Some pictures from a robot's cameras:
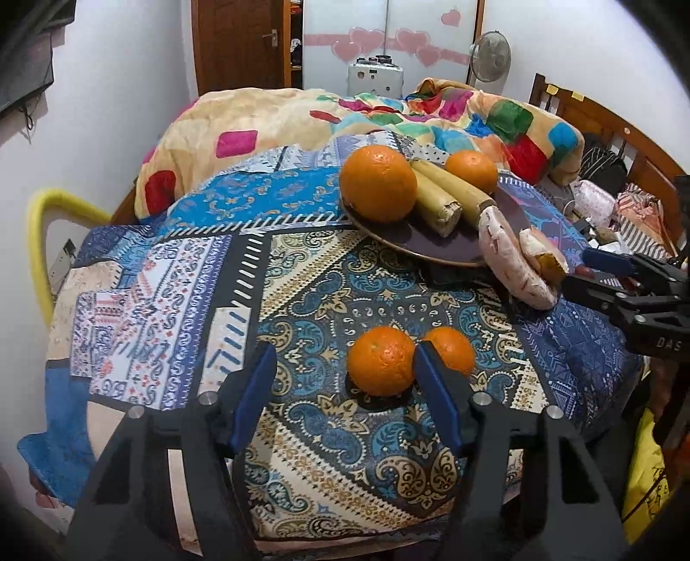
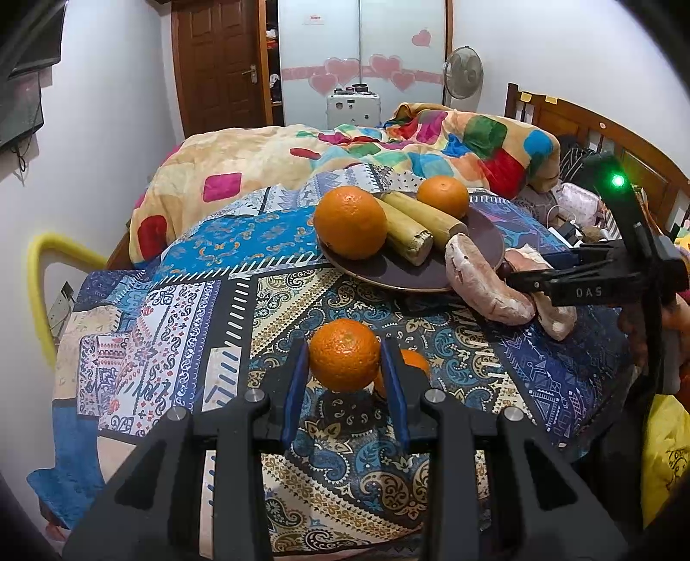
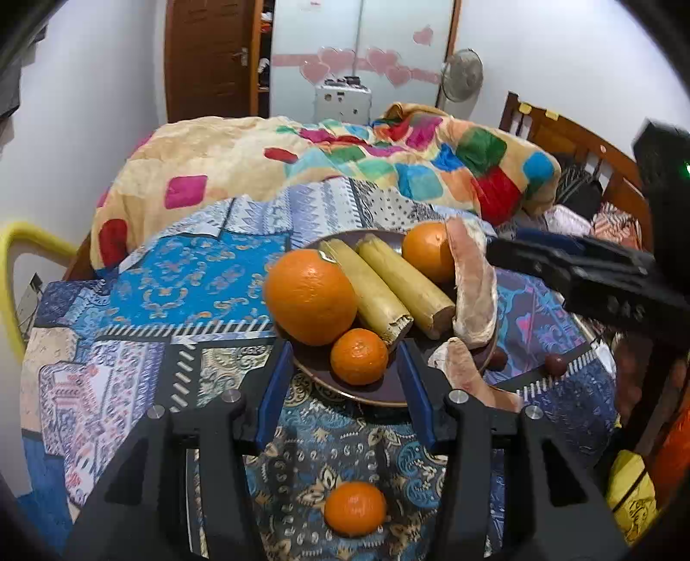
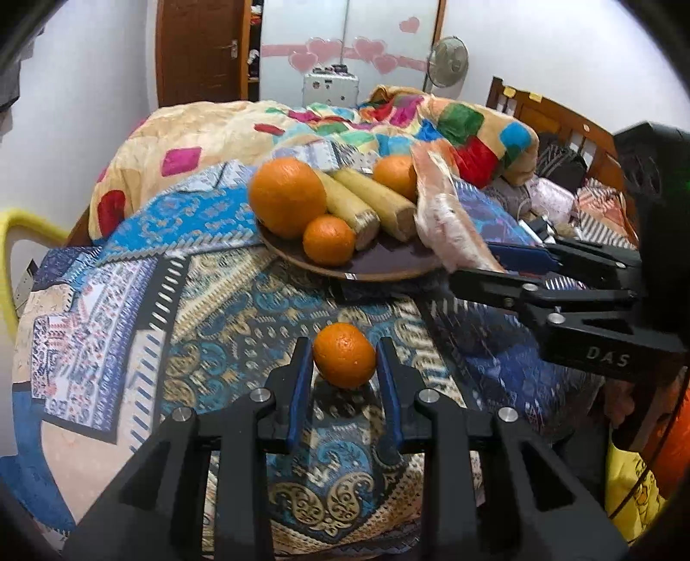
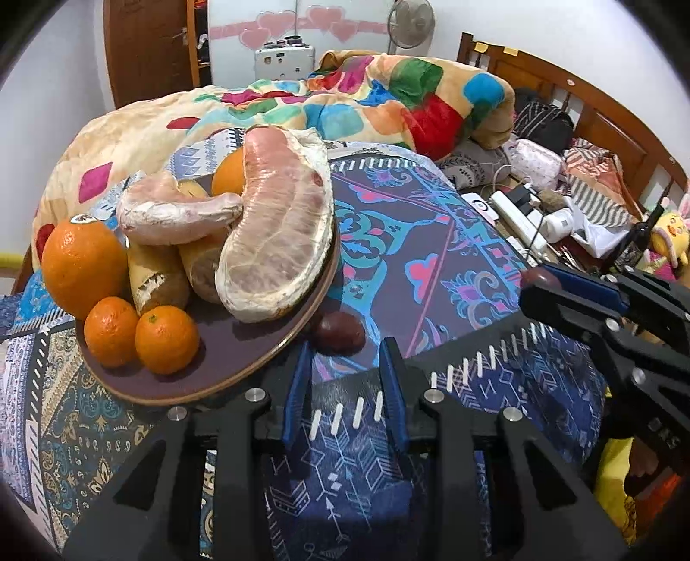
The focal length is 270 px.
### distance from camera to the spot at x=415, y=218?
Approx. 20.0 cm.

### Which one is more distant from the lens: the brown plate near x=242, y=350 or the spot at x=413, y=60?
The spot at x=413, y=60.

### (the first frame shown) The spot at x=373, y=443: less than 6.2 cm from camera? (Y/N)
N.

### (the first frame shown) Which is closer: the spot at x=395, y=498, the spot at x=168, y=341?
The spot at x=395, y=498.

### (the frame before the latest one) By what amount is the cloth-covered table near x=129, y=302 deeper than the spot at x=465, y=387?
Approx. 2.5 cm.

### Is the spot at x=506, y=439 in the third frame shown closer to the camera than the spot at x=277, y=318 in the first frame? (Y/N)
Y.

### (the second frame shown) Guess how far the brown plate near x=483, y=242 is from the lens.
Approx. 25.4 cm.

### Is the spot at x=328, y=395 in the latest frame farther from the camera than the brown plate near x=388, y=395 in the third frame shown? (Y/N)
N.

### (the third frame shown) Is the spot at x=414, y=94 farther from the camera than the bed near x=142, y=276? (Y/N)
Y.

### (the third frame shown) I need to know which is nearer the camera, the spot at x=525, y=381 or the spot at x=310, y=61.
The spot at x=525, y=381.

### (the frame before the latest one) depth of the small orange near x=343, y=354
Approx. 11.2 cm.

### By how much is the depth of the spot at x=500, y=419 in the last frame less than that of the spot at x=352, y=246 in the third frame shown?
21.4 cm.

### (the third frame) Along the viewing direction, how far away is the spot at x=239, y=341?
Approx. 19.6 cm.

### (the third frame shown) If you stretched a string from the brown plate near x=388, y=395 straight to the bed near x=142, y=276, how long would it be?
Approx. 27.8 cm.

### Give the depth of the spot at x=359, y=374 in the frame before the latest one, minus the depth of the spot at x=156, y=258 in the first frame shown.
-9.2 cm.

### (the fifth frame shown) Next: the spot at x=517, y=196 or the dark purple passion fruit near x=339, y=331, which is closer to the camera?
The dark purple passion fruit near x=339, y=331.

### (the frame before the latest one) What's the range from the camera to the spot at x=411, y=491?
Approx. 9.3 cm.

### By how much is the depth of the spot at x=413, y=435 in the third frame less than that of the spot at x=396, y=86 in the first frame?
121.8 cm.

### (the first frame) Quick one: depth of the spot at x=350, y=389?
Approx. 13.5 cm.

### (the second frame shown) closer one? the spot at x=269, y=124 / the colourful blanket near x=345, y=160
The colourful blanket near x=345, y=160.

